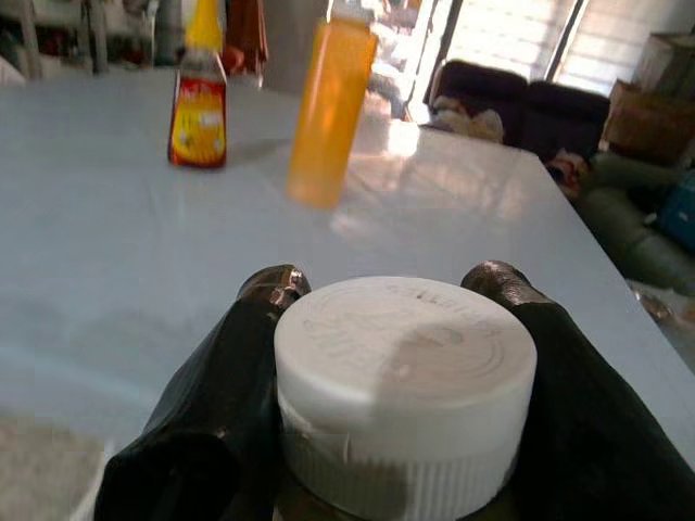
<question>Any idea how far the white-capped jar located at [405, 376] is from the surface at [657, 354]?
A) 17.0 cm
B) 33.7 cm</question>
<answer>B)</answer>
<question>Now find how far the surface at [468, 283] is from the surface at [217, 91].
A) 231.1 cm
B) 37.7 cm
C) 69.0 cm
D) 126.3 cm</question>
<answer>B)</answer>
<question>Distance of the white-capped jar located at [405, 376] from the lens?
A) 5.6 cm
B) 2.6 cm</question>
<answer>A)</answer>
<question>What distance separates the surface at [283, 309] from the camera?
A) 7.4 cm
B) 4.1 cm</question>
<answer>A)</answer>
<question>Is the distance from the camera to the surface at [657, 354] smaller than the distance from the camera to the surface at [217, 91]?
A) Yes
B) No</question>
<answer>A)</answer>
